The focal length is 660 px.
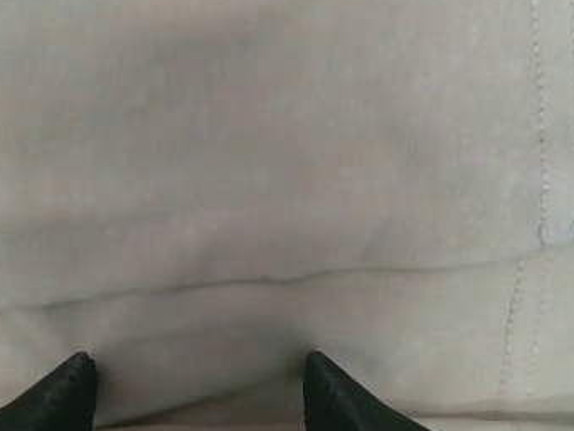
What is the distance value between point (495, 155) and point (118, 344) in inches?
3.49

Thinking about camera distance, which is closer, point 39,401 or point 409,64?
point 39,401

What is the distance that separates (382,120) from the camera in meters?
0.138

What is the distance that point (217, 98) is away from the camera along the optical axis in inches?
5.24

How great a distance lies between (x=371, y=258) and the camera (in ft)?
0.472

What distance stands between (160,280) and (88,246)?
0.67 inches

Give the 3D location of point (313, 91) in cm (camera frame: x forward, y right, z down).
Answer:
(13.5, 0.5, -2.4)

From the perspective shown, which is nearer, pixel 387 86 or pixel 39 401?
pixel 39 401

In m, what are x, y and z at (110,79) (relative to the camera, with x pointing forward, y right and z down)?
(0.129, -0.035, -0.027)

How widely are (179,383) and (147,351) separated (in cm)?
1.0

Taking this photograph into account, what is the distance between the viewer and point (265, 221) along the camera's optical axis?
138 millimetres

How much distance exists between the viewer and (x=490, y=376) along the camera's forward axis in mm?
156

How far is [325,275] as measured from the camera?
0.476 feet

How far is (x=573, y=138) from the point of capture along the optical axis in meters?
0.142

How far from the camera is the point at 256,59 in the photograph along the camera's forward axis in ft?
0.435

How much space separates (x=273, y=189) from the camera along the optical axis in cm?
13.7

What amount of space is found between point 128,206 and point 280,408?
5.8 centimetres

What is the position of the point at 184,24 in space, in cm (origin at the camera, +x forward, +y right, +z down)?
(12.8, -2.0, -3.6)

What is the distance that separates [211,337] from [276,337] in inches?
0.57
